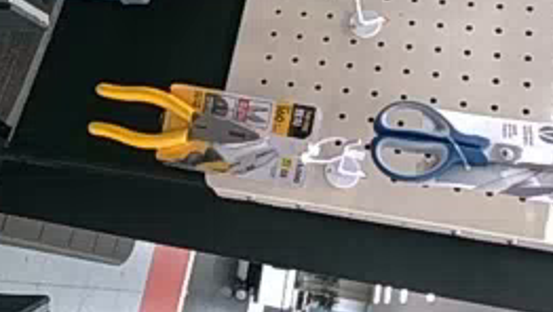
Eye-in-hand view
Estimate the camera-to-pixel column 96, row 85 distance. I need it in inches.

22.1

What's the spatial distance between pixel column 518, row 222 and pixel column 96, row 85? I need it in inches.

19.2

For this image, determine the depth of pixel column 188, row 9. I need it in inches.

22.7

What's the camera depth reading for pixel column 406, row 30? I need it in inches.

19.4

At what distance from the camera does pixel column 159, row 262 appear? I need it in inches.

125.8

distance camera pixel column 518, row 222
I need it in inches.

16.7

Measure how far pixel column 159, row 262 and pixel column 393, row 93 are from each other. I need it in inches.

118.0

